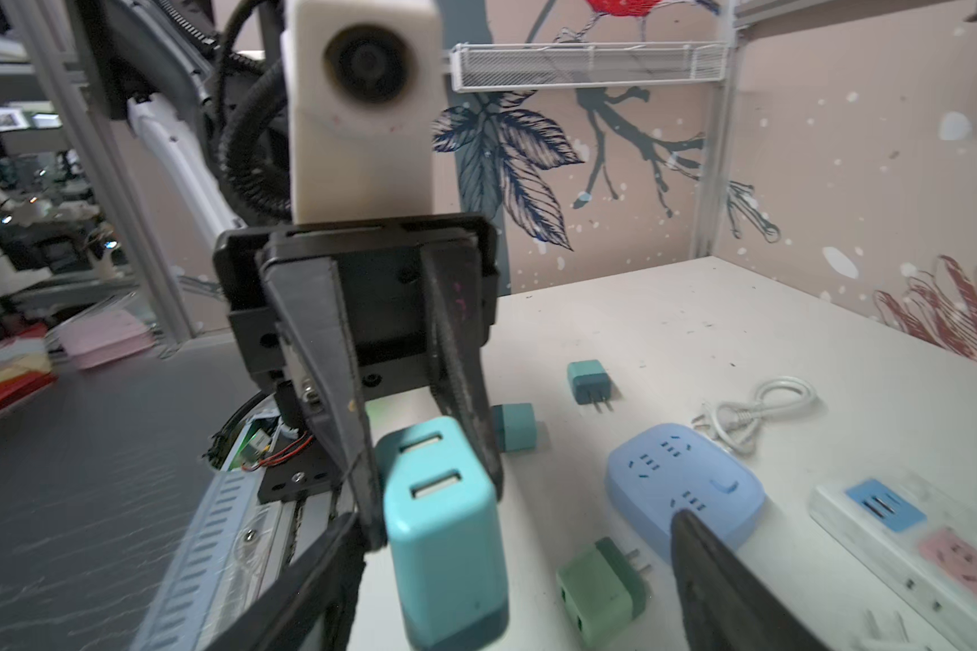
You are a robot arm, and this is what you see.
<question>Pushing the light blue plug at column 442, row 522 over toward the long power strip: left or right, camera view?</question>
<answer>right</answer>
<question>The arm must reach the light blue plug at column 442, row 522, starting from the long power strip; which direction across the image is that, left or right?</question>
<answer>left</answer>
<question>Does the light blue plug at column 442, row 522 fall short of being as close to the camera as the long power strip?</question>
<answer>no</answer>
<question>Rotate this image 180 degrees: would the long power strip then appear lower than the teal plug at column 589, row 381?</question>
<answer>no</answer>
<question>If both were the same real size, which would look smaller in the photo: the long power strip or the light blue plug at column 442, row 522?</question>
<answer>the long power strip</answer>
